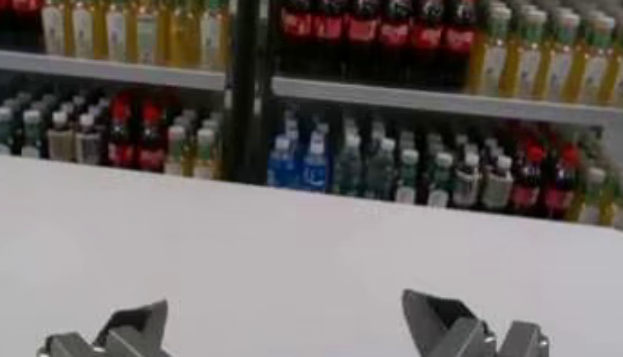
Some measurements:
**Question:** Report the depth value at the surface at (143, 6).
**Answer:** 1.32 m

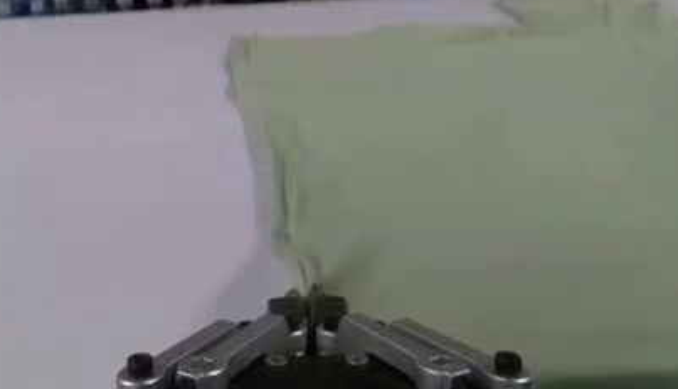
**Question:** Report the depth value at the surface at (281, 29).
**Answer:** 0.62 m

